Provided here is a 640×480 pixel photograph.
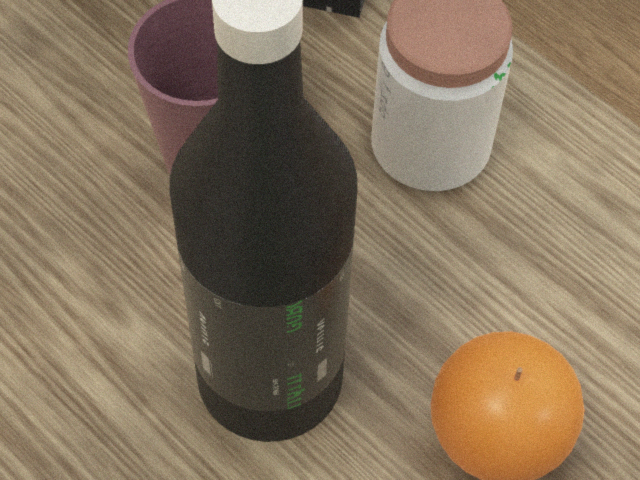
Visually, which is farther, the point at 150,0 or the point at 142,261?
the point at 150,0

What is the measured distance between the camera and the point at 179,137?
71.0 cm

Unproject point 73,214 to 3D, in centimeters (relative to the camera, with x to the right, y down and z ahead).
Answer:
(-13.7, -1.4, 75.9)

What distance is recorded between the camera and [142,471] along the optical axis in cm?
68.5

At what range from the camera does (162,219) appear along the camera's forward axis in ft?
2.487

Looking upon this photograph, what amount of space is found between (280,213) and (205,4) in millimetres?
230

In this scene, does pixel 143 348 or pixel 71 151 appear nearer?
pixel 143 348

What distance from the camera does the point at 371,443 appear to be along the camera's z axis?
69.5 centimetres

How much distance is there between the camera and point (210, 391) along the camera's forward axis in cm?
67.1

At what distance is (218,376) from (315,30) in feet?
0.880

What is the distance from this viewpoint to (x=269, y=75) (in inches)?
18.37

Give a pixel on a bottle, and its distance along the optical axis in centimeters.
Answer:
(265, 232), 52.3 centimeters

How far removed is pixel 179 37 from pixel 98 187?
0.329 ft

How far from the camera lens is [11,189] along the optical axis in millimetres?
766

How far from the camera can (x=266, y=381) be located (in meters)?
0.629

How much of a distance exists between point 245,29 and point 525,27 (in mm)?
1412

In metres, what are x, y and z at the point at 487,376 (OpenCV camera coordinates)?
(0.079, 0.064, 0.641)

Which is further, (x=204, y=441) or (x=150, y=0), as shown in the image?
(x=150, y=0)
